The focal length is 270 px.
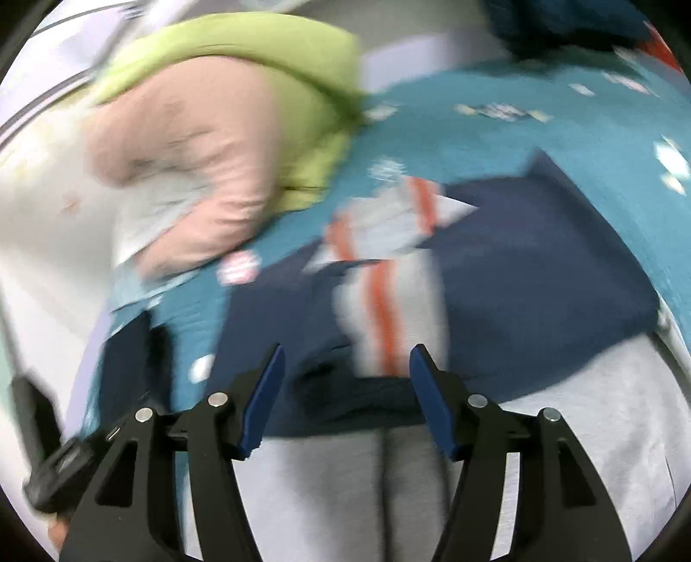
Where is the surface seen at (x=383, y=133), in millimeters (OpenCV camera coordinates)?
(81, -312, 495)

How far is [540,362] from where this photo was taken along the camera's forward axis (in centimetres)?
14.3

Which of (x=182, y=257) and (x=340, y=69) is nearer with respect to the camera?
(x=340, y=69)

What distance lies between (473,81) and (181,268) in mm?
848

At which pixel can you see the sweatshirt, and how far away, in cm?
(518,268), 18.9 cm

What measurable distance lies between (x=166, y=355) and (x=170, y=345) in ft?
0.085

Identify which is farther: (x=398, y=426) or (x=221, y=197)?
(x=221, y=197)

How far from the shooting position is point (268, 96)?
33.3 cm

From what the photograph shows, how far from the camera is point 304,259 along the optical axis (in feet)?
1.140

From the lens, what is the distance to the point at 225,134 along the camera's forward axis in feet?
1.014

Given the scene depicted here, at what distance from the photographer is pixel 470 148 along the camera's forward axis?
328mm

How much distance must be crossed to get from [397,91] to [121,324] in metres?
1.116

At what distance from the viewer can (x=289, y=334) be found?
0.913 feet

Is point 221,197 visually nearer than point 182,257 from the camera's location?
Yes

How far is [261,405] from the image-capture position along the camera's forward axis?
0.261ft

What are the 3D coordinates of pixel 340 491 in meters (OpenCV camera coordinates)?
(-0.003, 0.159, 0.156)

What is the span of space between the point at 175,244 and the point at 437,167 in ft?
1.593

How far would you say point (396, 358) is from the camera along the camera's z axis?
19.3 cm
